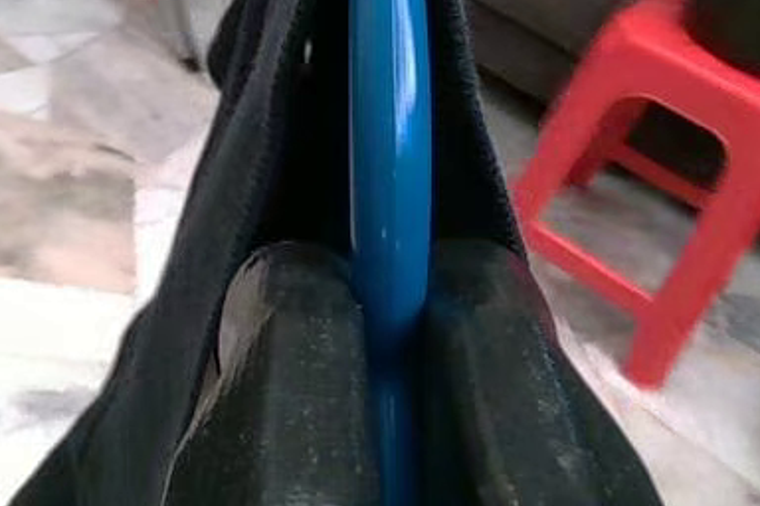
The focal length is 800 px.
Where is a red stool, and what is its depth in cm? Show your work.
Pixel: (644, 62)
Endpoints: (551, 113), (750, 241)
Span in pixels = sqrt((750 - 551)^2 + (241 - 113)^2) = 237 px
Actual span ≈ 30.0 cm
Distance = focal length * actual span / span in pixels = 800 * 30.0 / 237 = 101.3 cm
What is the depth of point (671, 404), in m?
1.143
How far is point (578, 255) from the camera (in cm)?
113.2
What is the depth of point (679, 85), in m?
0.993
